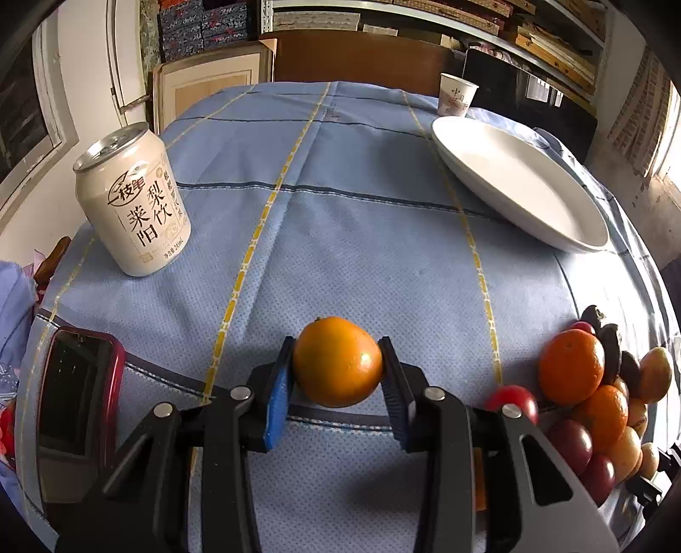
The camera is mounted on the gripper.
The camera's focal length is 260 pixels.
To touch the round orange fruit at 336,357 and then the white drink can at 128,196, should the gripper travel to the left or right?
Left
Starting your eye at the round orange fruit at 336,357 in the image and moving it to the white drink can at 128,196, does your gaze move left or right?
Left
